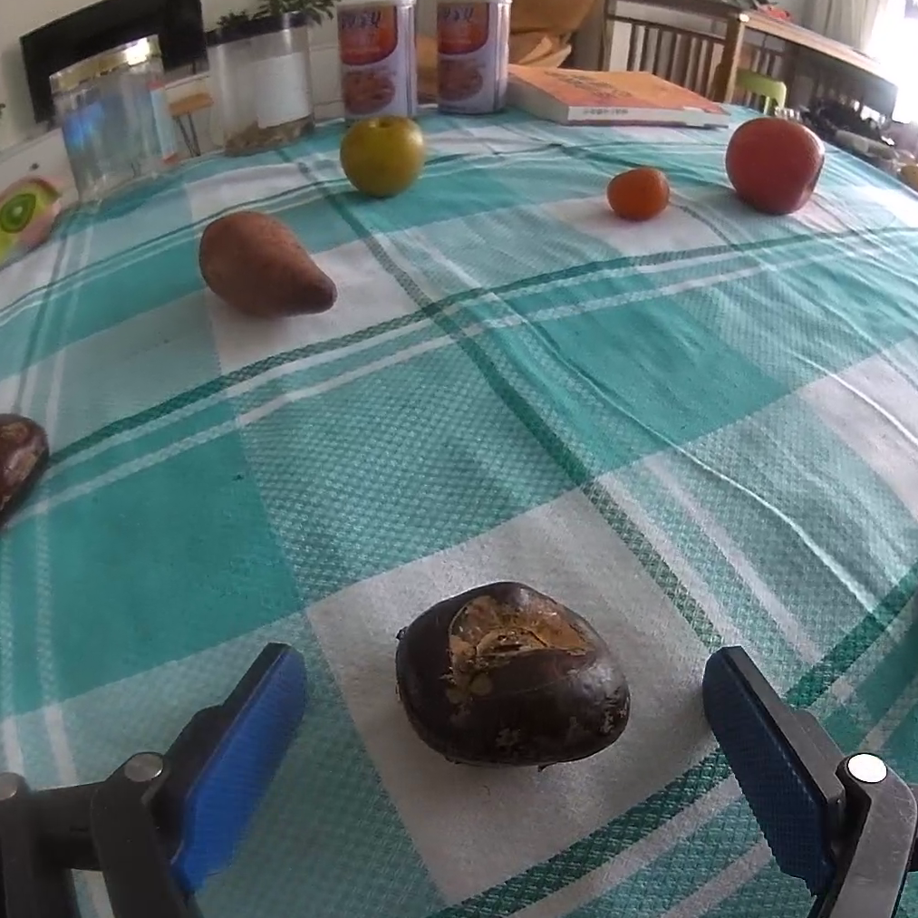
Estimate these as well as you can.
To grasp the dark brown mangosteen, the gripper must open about 1.5 in.
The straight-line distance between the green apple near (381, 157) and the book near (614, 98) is 11.3 in.
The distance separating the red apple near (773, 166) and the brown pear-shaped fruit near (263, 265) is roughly 11.4 in.
